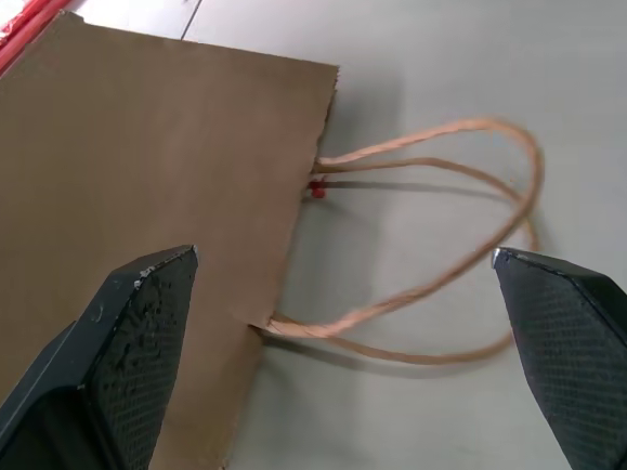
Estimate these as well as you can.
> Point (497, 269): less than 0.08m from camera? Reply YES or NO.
NO.
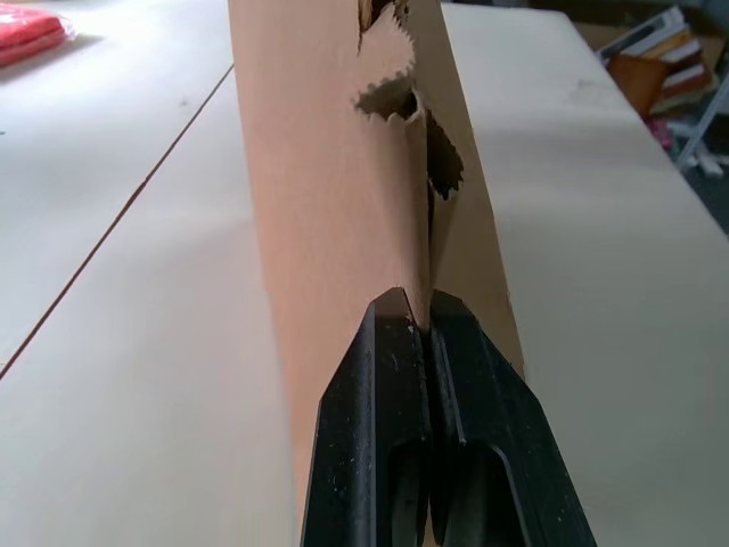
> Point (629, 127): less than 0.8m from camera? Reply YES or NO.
YES.
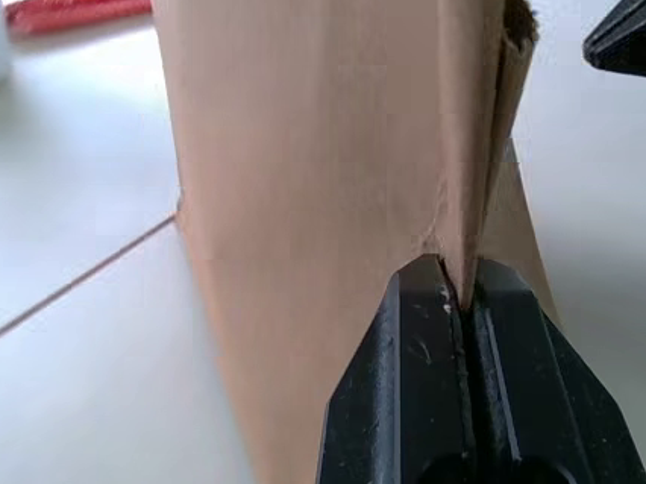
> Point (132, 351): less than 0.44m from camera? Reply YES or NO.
YES.
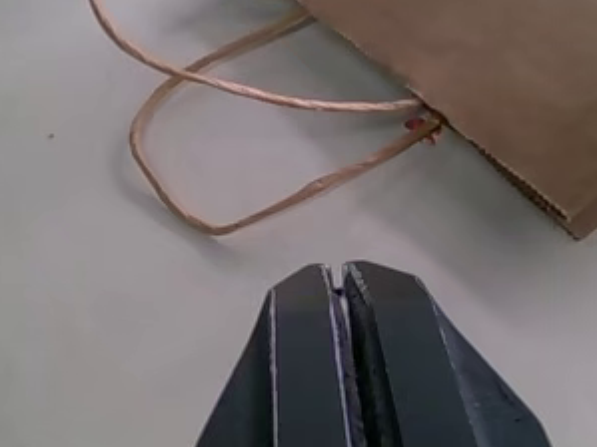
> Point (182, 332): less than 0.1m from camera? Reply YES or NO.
NO.
